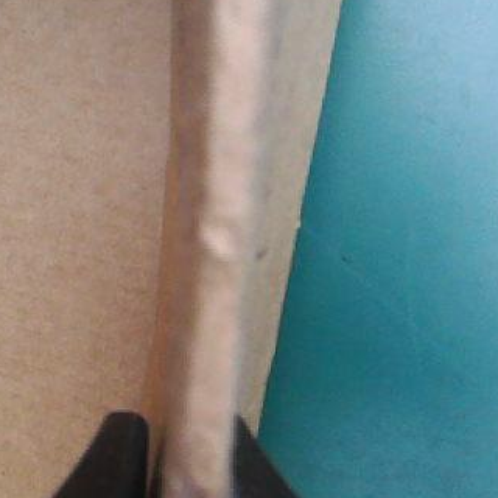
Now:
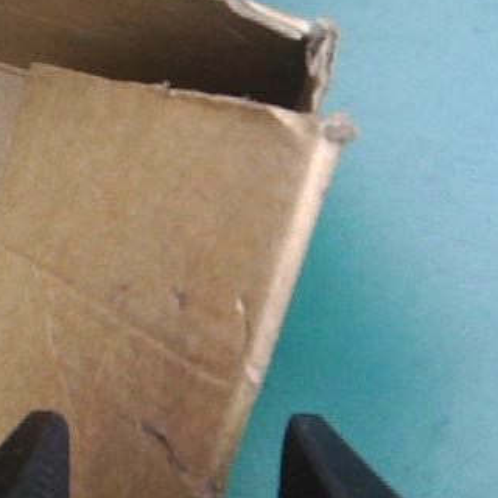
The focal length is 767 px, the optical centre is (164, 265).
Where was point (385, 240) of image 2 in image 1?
[471, 36]
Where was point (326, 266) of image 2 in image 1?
[390, 89]
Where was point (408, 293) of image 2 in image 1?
out of view
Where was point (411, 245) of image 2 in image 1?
out of view
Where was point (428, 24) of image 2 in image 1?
out of view
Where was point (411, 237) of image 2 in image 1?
out of view
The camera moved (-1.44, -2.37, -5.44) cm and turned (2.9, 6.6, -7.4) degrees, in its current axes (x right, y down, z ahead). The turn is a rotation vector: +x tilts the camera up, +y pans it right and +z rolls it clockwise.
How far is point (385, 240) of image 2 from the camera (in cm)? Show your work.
Same point in image 1: (471, 36)
Lens distortion: small
Corrected for the turn = (471, 36) rotated by (-2.9, -6.6, 7.4) degrees = (392, 119)
Shift in y = 119 - 240 = -121 px
Pixels from centre = 119 - 265 = -146 px
Depth = (focal length · move down - pixels from centre · move ahead) / shift = (767 · (-2.37) - (-146) · (-5.44)) / (-121) = (-1817.79 - 794.24) / (-121) = -2612.03 / (-121) = 21.6 cm
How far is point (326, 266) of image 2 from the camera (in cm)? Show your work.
Same point in image 1: (390, 89)
Lens distortion: small
Corrected for the turn = (390, 89) rotated by (-2.9, -6.6, 7.4) degrees = (313, 157)
Shift in y = 157 - 266 = -109 px
Pixels from centre = 157 - 265 = -108 px
Depth = (focal length · move down - pixels from centre · move ahead) / shift = (767 · (-2.37) - (-108) · (-5.44)) / (-109) = (-1817.79 - 587.52) / (-109) = -2405.31 / (-109) = 22.1 cm
